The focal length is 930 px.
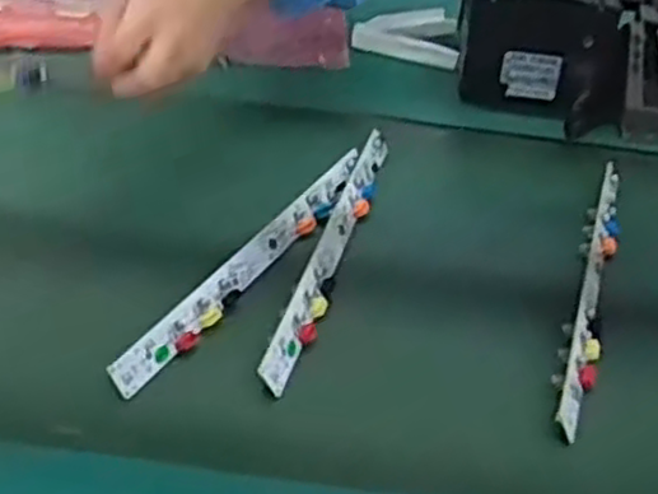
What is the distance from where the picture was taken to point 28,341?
1.763 feet

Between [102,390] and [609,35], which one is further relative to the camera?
[609,35]

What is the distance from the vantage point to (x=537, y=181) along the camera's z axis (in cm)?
77.0

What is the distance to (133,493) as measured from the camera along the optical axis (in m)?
0.487

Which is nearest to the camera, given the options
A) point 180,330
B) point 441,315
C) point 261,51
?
point 180,330

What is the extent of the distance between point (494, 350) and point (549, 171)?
0.198 meters

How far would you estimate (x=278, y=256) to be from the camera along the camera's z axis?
0.630 m

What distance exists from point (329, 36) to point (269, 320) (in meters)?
0.424

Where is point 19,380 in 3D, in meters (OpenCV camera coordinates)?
(-0.173, 0.074, 0.526)

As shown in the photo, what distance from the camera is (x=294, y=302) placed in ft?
1.898

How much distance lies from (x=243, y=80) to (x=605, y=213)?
14.57 inches

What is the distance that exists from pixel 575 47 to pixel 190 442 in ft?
1.658

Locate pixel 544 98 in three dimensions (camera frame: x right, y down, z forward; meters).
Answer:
(0.193, -0.133, 0.836)

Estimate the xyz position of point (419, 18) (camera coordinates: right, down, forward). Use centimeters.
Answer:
(9.2, -23.2, 94.8)

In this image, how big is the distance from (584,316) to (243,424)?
22.5 centimetres

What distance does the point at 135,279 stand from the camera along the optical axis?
1.898 feet

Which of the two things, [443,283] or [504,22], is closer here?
[443,283]

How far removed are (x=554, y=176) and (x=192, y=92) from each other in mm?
327

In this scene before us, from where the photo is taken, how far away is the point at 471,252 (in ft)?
2.359

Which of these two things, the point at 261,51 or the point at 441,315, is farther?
the point at 261,51

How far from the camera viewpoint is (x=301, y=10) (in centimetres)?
78.8

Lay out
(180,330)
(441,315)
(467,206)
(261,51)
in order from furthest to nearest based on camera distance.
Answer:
(261,51) > (467,206) > (441,315) > (180,330)

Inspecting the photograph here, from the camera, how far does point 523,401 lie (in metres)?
0.650
